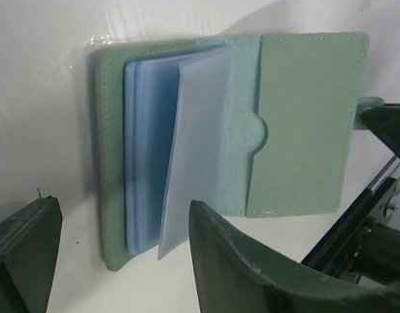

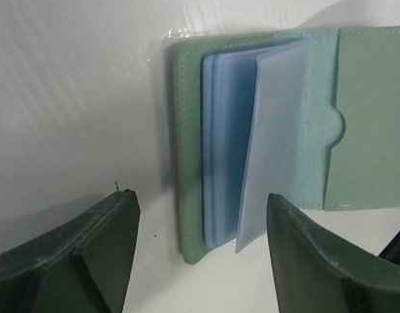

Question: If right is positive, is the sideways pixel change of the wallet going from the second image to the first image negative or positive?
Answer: negative

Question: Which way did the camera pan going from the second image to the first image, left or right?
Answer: right

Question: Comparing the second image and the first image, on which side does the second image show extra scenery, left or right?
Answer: left

